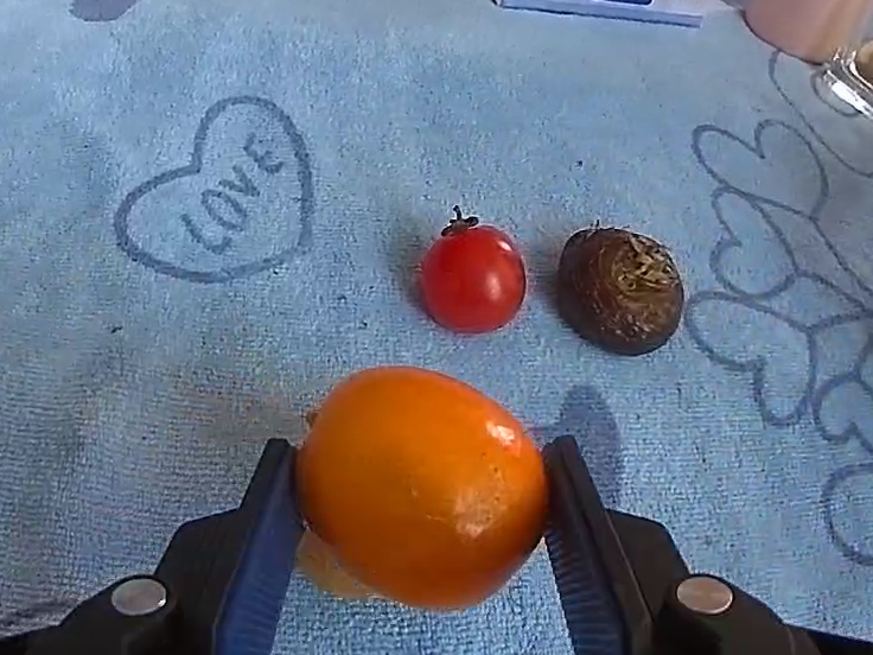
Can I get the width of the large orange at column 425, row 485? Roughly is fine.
Roughly 4 cm.
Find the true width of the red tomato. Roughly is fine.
Roughly 3 cm.
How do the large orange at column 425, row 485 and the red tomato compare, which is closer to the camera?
The large orange.
